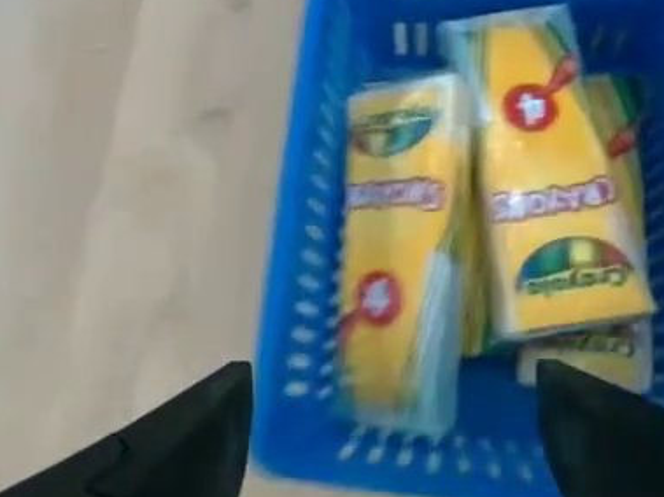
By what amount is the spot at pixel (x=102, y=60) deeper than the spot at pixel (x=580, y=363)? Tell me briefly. By about 8.2 centimeters.
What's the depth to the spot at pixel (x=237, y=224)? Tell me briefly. About 19.8 centimeters.
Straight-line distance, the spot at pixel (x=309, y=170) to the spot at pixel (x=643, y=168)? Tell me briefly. About 10.2 centimeters.
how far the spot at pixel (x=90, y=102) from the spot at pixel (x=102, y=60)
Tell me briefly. About 1.8 centimeters.
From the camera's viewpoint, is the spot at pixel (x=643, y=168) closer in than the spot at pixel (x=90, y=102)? Yes.
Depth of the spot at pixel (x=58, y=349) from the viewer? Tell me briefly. Depth: 19.5 centimeters.
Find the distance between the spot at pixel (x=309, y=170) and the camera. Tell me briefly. Roughly 14.4 centimeters from the viewpoint.
